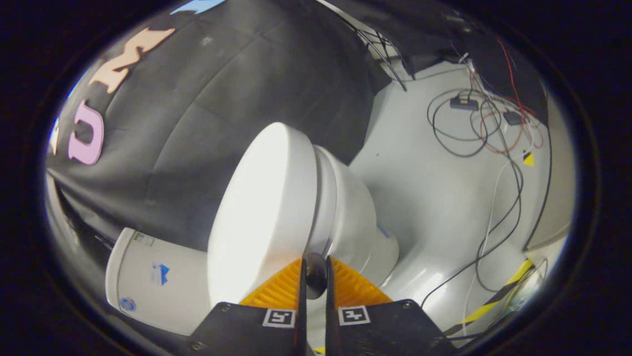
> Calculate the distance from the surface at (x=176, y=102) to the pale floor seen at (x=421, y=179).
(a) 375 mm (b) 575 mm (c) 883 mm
c
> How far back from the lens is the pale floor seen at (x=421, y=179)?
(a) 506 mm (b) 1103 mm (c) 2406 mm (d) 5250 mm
a
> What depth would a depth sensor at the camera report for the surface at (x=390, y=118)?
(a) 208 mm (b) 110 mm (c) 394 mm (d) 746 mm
d
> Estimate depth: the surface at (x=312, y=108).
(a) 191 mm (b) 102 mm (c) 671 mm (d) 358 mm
c
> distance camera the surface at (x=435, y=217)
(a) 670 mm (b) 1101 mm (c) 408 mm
c
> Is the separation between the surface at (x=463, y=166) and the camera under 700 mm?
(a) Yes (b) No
a
